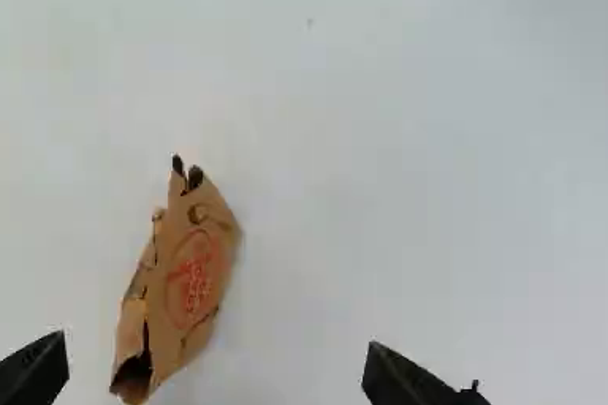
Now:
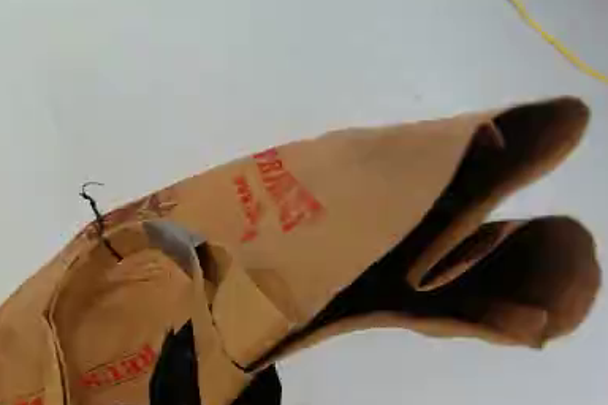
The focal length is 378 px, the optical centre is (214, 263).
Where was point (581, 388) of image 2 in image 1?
[520, 194]
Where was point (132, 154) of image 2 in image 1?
[87, 8]
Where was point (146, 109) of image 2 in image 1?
out of view
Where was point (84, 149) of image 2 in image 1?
[38, 7]
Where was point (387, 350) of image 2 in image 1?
[344, 175]
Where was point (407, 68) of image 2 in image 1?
out of view
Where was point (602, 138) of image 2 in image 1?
out of view
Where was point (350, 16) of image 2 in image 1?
out of view
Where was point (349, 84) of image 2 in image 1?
out of view
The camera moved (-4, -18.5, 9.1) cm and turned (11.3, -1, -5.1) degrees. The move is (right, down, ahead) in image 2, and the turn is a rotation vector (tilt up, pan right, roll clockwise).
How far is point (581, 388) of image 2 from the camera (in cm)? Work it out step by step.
In image 1: (520, 194)
Lens distortion: too large to triangulate
Depth by eye ≈ 77.1 cm
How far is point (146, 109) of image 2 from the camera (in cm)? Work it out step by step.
In image 1: out of view, so can't triangulate
Depth by eye ≈ 97.3 cm
